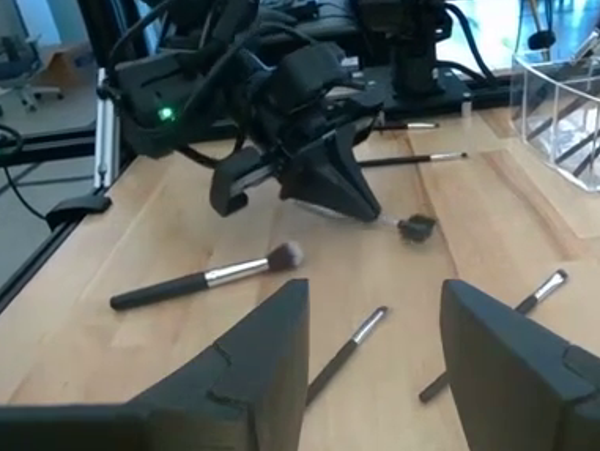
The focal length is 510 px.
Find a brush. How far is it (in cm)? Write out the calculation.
Position in the image: (284, 259)
Edge pixels: (115, 309), (302, 252)
Apparent span = √((302 - 115)² + (309 - 252)²) = 195 px
Physical span ≈ 13.7 cm
Depth = focal length × physical span / apparent span = 510 × 13.7 / 195 = 35.8 cm
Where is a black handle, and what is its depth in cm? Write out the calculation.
Position in the image: (186, 284)
Edge pixels: (112, 305), (205, 280)
Apparent span = √((205 - 112)² + (305 - 280)²) = 96 px
Physical span ≈ 6.6 cm
Depth = focal length × physical span / apparent span = 510 × 6.6 / 96 = 35.1 cm
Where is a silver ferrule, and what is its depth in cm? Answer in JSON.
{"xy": [375, 316], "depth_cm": 31.8}
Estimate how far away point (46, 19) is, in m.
4.513
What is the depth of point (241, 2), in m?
0.390
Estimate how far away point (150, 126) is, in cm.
39.7
